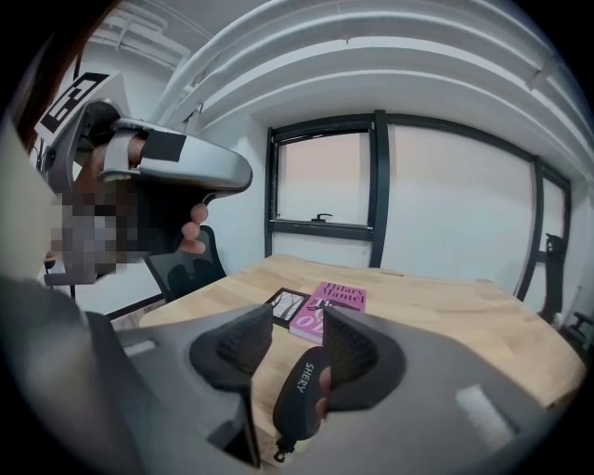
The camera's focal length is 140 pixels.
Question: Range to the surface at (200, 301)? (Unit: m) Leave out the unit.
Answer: 0.384

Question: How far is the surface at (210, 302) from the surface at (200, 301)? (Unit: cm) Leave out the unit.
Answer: 3.8

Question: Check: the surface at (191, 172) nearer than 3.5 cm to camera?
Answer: No.

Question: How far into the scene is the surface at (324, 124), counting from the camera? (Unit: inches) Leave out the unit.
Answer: 35.9

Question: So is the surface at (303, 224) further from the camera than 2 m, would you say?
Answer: No.

